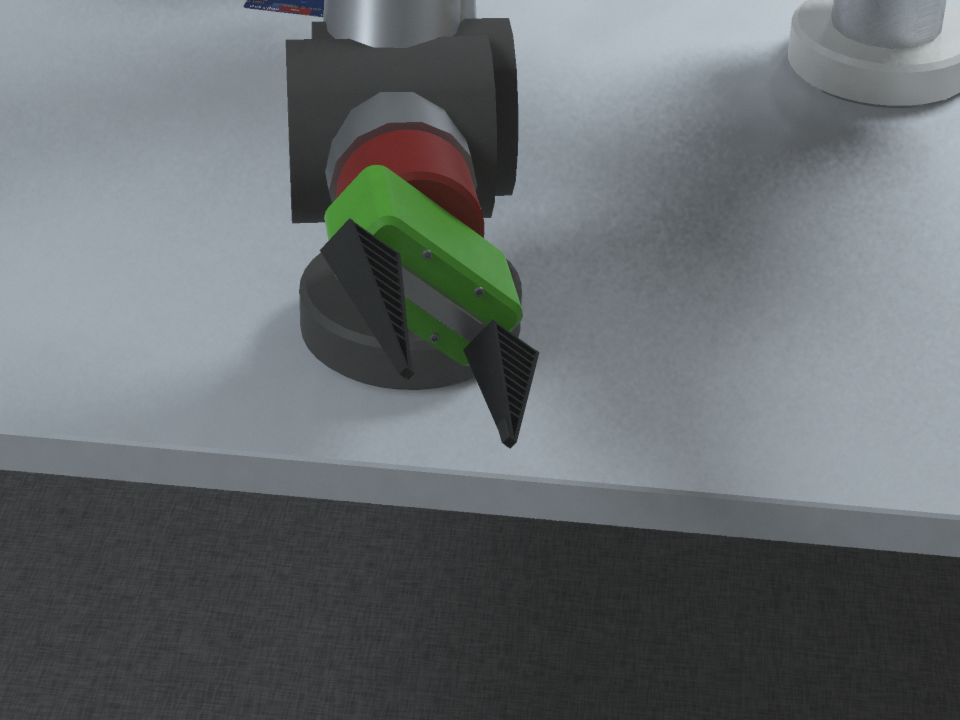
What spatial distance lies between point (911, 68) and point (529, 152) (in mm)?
286

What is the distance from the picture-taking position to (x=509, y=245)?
1371 mm

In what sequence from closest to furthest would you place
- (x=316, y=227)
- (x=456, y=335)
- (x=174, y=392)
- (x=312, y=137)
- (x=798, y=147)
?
(x=456, y=335), (x=312, y=137), (x=174, y=392), (x=316, y=227), (x=798, y=147)

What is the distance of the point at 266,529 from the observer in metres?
2.244

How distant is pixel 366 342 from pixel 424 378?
0.040 metres

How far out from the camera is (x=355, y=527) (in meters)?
2.250

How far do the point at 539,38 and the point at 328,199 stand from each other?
20.22 inches

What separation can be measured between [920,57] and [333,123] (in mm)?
574

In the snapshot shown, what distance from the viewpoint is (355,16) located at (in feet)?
3.788

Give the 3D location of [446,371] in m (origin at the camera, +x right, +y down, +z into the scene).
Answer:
(-0.020, 0.007, 1.232)

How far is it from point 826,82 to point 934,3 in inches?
3.72

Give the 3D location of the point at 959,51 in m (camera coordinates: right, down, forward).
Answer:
(0.348, -0.224, 1.535)

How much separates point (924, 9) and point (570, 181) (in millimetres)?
301

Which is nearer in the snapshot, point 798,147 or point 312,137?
point 312,137

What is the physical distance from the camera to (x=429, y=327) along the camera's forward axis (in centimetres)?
103.3

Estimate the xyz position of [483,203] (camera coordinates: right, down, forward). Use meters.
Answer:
(0.002, -0.085, 1.153)

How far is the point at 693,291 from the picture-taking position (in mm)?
1333

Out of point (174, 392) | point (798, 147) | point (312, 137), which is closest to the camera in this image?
point (312, 137)

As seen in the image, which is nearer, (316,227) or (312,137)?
(312,137)

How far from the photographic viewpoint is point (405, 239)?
39.53 inches

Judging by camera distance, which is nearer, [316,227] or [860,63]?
[316,227]

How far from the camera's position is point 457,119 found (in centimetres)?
112.7

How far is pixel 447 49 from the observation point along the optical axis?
1145mm
